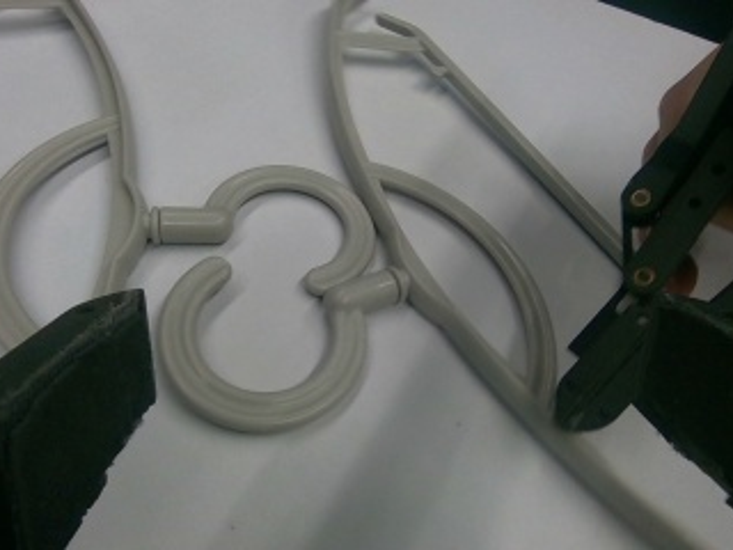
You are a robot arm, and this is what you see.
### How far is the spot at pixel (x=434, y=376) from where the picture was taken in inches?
6.4 in.

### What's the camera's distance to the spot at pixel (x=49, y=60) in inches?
9.0 in.

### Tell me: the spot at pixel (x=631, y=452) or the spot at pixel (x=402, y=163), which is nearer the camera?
The spot at pixel (x=631, y=452).

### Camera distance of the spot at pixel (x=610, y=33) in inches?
14.0 in.

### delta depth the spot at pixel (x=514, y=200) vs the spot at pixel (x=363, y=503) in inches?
3.6 in.

